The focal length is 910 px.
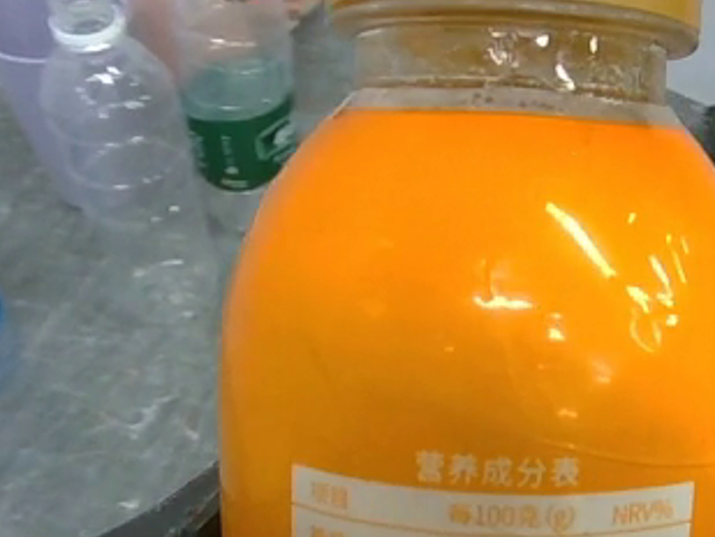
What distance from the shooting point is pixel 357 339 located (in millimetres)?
83

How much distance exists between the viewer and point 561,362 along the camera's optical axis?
3.08 inches

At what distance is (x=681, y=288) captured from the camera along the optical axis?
83mm

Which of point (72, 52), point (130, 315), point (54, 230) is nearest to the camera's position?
point (72, 52)

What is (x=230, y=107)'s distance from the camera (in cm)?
54.4

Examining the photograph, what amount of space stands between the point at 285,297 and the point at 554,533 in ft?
0.110

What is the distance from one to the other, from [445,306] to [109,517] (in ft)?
1.472

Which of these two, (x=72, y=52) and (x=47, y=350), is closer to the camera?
(x=72, y=52)

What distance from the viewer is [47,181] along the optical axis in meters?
0.667

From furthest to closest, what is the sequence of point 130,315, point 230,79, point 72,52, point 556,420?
1. point 130,315
2. point 230,79
3. point 72,52
4. point 556,420

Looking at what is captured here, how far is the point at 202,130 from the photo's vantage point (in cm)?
55.6

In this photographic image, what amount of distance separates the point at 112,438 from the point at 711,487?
0.474 m

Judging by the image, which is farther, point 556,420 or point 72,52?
point 72,52

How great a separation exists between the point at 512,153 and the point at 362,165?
0.048 ft

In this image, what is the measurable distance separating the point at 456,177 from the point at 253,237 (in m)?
0.026

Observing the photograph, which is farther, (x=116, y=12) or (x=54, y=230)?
(x=54, y=230)

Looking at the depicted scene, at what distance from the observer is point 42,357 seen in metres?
0.561

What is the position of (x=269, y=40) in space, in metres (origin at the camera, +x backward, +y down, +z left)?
(-0.532, -0.127, 0.047)

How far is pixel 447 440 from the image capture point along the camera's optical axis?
0.260 feet

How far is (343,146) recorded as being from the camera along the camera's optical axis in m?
0.093

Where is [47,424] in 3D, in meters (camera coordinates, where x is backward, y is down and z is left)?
(-0.529, 0.088, 0.171)

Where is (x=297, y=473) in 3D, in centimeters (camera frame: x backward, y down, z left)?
(-8.7, 2.0, 0.6)
